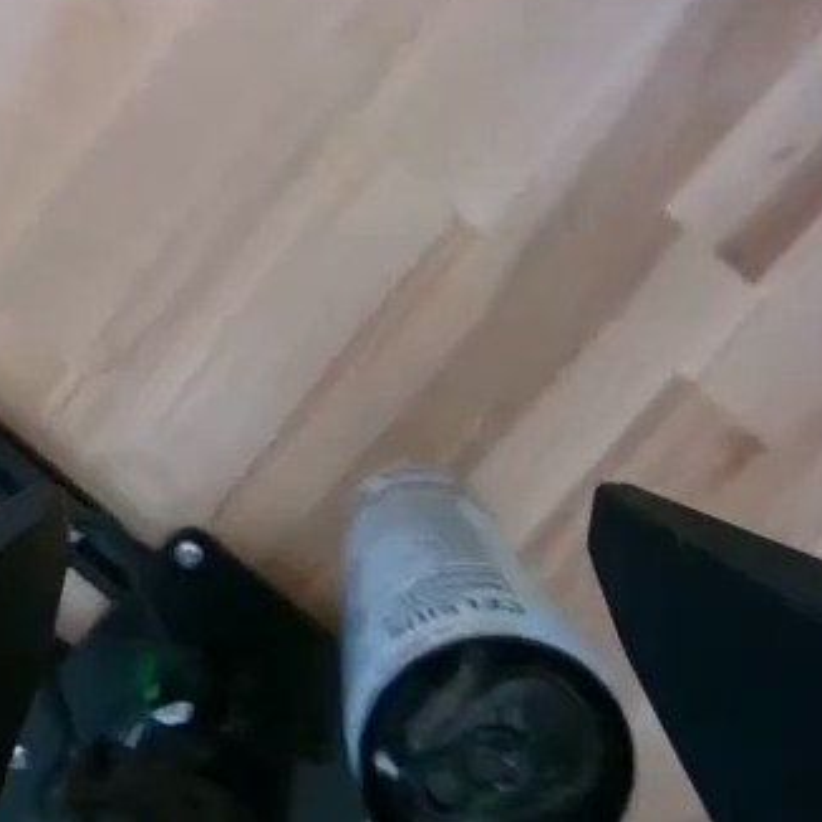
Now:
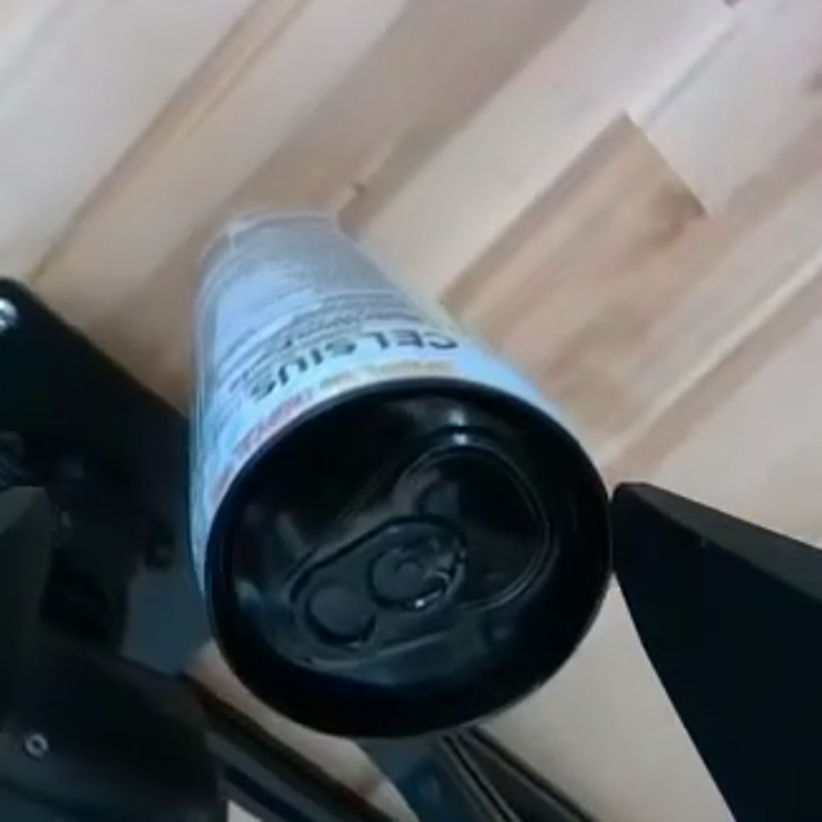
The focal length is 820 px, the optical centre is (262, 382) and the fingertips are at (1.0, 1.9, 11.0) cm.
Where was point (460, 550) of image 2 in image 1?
[527, 751]
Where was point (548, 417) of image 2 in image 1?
[586, 668]
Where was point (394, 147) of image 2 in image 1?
[488, 413]
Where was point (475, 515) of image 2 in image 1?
[537, 728]
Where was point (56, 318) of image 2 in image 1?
[232, 556]
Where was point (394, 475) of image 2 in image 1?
[482, 695]
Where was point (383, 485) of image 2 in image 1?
[475, 701]
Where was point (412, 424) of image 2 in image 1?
[494, 664]
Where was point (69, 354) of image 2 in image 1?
[241, 584]
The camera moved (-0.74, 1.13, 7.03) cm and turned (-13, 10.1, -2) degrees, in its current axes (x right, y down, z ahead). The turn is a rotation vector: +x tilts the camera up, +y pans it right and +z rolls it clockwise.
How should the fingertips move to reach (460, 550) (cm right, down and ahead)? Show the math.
In image 1: (527, 751)
Lens distortion: small
Without the rotation = (527, 751) rotated by (13, -10.1, 2) degrees = (353, 541)
Disparity in x = 353 − 460 = -107 px
Pixels from centre = 353 − 262 = 91 px
Depth = (focal length × move right − pixels from centre × move ahead) / disparity = (820 × (-0.74) − 91 × 7.03) / (-107) = (-606.8 − 639.73) / (-107) = -1246.53 / (-107) = 11.6 cm
Right of the camera = (x − centre x) × depth / focal length = (460 − 262) × 11.6 / 820 = 2.8 cm
Down from the camera = (y − centre y) × depth / focal length = (550 − 382) × 11.6 / 820 = 2.4 cm
From the fingertips = (right, down, depth) − fingertips = (2.8, 2.4, 11.6) − (1.0, 1.9, 11.0) = (1.8, 0.5, 0.6) cm
Would closing now pinch that exact spot? maybe
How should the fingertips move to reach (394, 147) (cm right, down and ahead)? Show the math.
In image 1: (488, 413)
Lens distortion: small
Without the rotation = (488, 413) rotated by (13, -10.1, 2) degrees = (342, 232)
Disparity in y = 232 − 147 = 85 px
Pixels from centre = 232 − 382 = -150 px
Depth = (focal length × move down − pixels from centre × move ahead) / disparity = (820 × 1.13 − (-150) × 7.03) / 85 = (926.6 − (-1054.5)) / 85 = 1981.1 / 85 = 23.3 cm
Right of the camera = (x − centre x) × depth / focal length = (394 − 262) × 23.3 / 820 = 3.8 cm
Down from the camera = (y − centre y) × depth / focal length = (147 − 382) × 23.3 / 820 = -6.7 cm
From the fingertips = (right, down, depth) − fingertips = (3.8, -6.7, 23.3) − (1.0, 1.9, 11.0) = (2.8, -8.6, 12.3) cm
Would closing now pinch that exact spot? no
